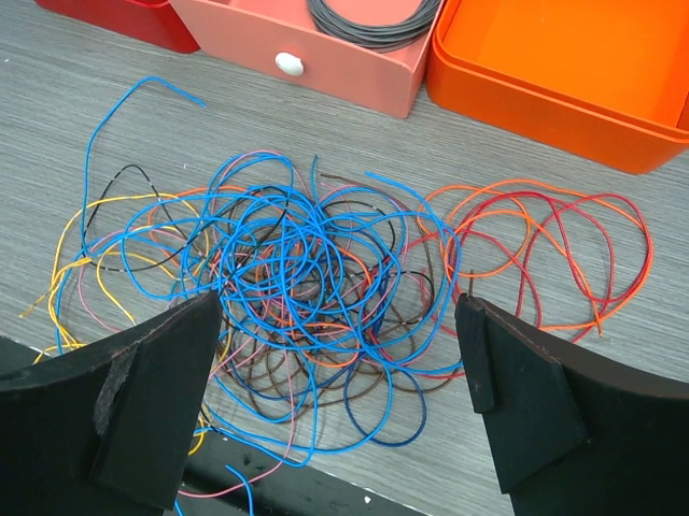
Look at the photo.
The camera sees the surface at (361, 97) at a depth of 31.9 cm.
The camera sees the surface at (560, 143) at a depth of 30.3 cm.
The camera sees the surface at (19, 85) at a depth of 36.5 cm.
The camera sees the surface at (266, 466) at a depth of 29.4 cm.
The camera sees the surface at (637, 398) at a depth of 6.1 cm.
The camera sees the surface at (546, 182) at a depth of 30.7 cm.
